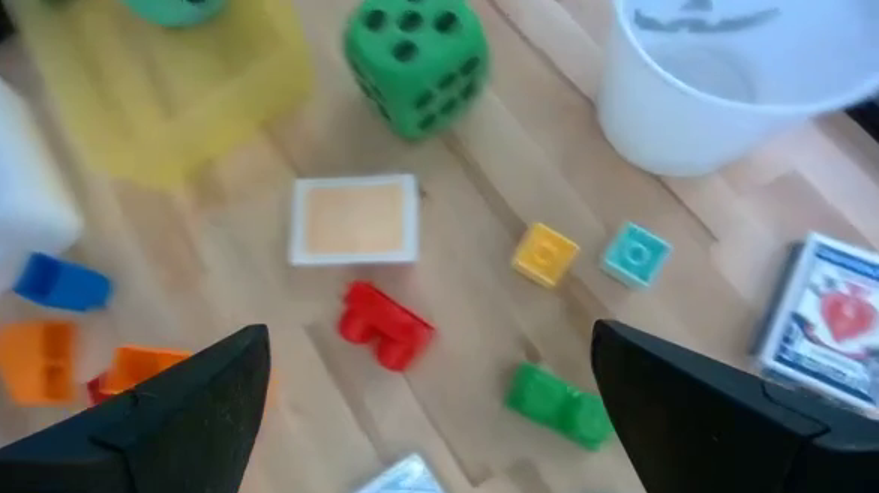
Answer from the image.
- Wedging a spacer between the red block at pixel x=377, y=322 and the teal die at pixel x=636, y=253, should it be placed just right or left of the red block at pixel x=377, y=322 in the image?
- right
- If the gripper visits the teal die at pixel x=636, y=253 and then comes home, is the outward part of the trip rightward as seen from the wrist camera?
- yes
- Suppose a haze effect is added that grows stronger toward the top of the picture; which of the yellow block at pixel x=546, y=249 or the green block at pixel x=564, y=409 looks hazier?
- the yellow block
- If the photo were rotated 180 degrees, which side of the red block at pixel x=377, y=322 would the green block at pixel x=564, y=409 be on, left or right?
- left
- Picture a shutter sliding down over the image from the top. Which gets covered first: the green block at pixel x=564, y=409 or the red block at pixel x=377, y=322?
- the red block
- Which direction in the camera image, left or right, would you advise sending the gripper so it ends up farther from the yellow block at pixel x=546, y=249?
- left
